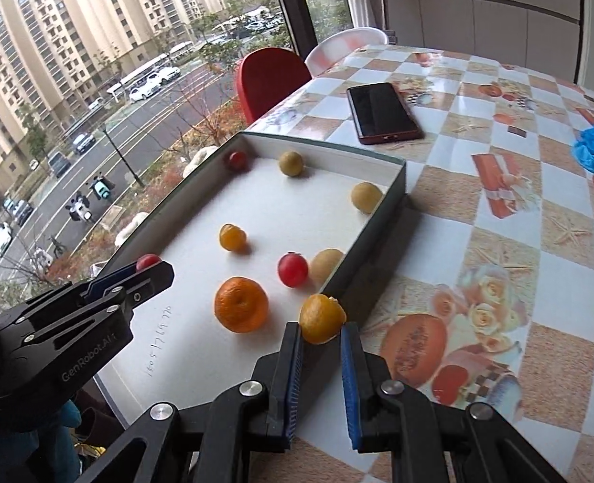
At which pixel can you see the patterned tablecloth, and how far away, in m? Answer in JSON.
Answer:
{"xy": [542, 228], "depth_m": 0.188}

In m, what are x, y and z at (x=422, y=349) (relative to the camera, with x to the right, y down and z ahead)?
(0.079, 0.069, 0.166)

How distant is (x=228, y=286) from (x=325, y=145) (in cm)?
16.9

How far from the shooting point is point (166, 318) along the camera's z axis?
231mm

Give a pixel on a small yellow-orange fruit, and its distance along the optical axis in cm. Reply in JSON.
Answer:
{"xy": [322, 318], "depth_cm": 11.5}

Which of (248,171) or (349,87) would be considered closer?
(248,171)

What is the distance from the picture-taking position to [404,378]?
0.158 metres

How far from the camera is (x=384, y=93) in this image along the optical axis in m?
0.374

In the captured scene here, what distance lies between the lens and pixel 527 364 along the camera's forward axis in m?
0.134

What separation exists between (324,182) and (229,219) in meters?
0.102

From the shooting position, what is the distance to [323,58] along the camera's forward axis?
1203 mm

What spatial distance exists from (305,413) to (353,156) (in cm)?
21.9

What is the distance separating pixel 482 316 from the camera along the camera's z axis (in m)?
0.165

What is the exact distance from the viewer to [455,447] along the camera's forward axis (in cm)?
5.4

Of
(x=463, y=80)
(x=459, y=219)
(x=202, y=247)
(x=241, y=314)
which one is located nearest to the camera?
(x=241, y=314)

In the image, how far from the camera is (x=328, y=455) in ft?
0.459

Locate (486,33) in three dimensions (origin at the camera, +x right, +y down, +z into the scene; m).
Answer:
(0.925, -1.088, 0.979)

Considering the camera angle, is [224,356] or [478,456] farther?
[224,356]

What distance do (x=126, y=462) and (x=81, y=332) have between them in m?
0.085
